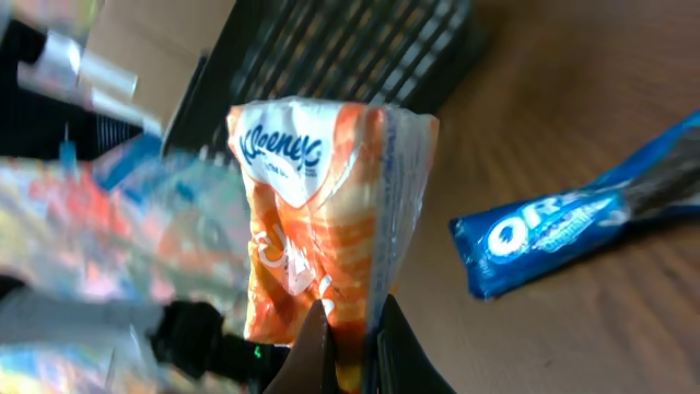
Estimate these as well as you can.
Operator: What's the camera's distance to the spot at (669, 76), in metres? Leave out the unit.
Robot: 0.214
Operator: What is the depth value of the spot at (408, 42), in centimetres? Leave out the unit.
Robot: 42.2
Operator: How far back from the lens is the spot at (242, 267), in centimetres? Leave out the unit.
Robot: 119.7
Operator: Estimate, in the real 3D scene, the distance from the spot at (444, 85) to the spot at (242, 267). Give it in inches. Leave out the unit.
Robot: 37.8
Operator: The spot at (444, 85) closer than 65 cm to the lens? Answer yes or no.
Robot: Yes.
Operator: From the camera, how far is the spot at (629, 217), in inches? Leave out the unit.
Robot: 6.5
